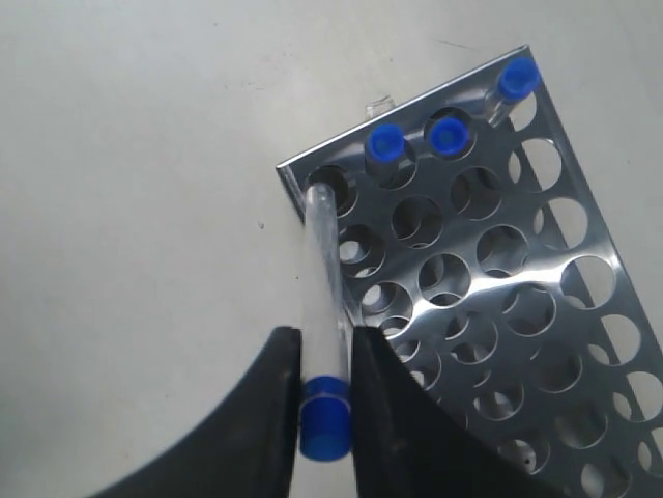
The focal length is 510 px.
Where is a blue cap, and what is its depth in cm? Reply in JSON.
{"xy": [521, 77], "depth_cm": 16.7}
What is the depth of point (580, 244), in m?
0.206
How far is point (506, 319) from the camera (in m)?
0.208
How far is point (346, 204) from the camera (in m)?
0.202
